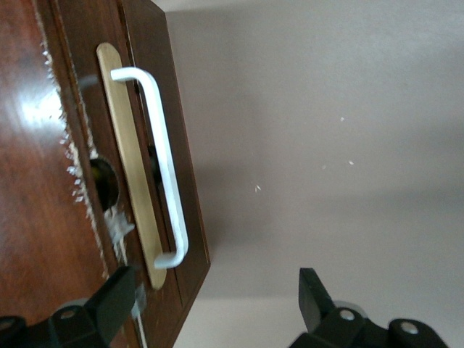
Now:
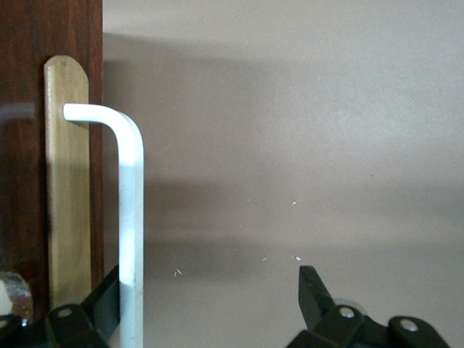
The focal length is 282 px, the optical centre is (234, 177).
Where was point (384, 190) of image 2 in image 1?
[418, 94]
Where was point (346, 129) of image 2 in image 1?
[380, 49]
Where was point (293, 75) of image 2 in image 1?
[329, 12]
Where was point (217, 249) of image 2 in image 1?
[285, 165]
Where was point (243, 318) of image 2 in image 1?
[312, 215]
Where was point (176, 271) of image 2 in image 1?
[256, 187]
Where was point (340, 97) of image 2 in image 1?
[371, 22]
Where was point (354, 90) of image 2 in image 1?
[383, 14]
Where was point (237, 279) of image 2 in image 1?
[304, 186]
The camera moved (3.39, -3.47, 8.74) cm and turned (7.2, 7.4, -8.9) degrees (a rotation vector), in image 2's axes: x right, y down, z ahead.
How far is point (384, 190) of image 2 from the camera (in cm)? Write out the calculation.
In image 1: (418, 94)
Lens distortion: small
Without the rotation = (418, 94) rotated by (-7.2, -7.4, 8.9) degrees = (374, 159)
Disparity in y = 159 - 190 = -31 px
Pixels from centre = 159 - 177 = -18 px
Depth = (focal length * move down - pixels from centre * move ahead) / disparity = (282 * (-3.47) - (-18) * 8.74) / (-31) = (-978.54 - (-157.32)) / (-31) = -821.22 / (-31) = 26.5 cm
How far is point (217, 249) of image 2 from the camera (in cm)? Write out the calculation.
In image 1: (285, 165)
Lens distortion: small
Without the rotation = (285, 165) rotated by (-7.2, -7.4, 8.9) degrees = (247, 205)
Disparity in y = 205 - 249 = -44 px
Pixels from centre = 205 - 177 = 28 px
Depth = (focal length * move down - pixels from centre * move ahead) / disparity = (282 * (-3.47) - 28 * 8.74) / (-44) = (-978.54 - 244.72) / (-44) = -1223.26 / (-44) = 27.8 cm
